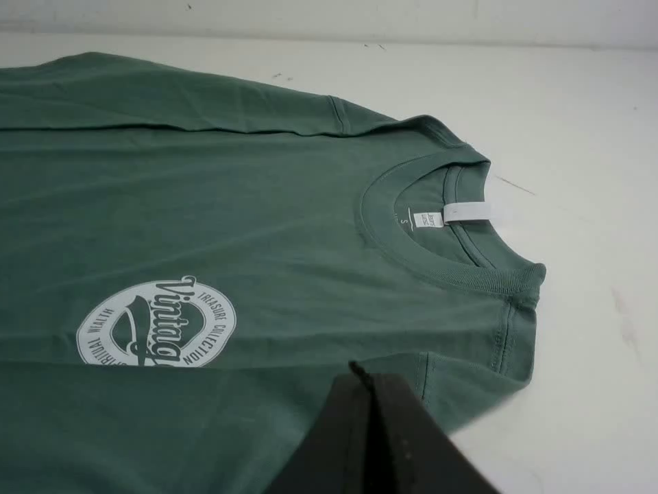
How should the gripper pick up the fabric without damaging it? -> Pinch a fold gently and lift slowly.
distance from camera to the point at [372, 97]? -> approximately 616 millimeters
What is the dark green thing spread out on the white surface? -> It is a T-shirt.
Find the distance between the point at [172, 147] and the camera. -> approximately 488 millimeters
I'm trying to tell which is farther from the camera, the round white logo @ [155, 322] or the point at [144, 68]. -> the point at [144, 68]
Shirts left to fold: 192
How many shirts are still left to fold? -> There are 192 shirts left to fold.
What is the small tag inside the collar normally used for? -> It shows information such as the garment's size.
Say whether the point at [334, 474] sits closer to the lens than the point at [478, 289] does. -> yes
